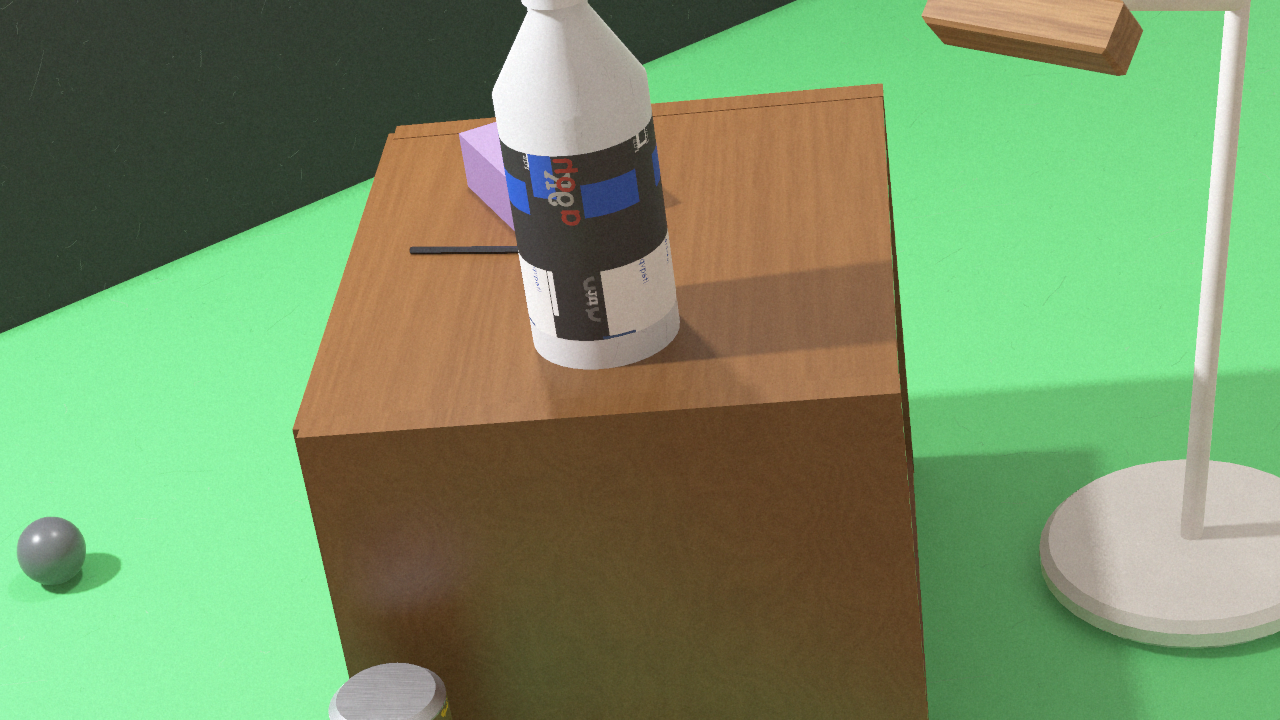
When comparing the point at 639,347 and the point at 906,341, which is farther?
the point at 906,341

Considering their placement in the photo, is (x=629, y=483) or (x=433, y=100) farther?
(x=433, y=100)

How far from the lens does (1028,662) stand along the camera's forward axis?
130.3 centimetres

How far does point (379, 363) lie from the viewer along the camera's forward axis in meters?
1.17

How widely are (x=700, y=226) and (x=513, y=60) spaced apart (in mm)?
188

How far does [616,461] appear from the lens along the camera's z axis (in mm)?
1114

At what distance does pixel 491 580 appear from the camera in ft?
3.78

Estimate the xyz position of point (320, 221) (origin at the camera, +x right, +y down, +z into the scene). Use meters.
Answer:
(-0.233, -0.101, 1.843)

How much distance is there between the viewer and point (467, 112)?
192.6 cm

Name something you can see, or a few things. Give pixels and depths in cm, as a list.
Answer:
- ball [51,550]: 145.3 cm

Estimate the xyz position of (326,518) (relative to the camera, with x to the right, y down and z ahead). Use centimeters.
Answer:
(-14.1, 7.1, 113.9)

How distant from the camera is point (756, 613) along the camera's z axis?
1.15m

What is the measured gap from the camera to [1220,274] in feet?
4.24

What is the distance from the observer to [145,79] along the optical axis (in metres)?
1.75

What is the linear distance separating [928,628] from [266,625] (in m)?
0.37

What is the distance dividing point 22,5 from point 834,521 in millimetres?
805

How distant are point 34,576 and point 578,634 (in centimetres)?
43.6

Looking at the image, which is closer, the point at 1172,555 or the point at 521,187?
the point at 521,187
